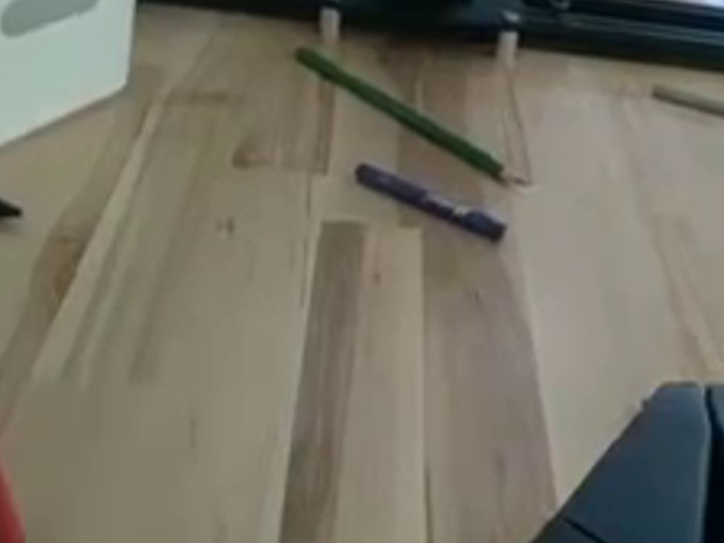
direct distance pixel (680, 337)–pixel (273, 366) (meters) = 0.164
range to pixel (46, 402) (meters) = 0.375
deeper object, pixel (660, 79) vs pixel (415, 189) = pixel (660, 79)
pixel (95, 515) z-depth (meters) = 0.337
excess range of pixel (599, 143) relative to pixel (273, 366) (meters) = 0.165
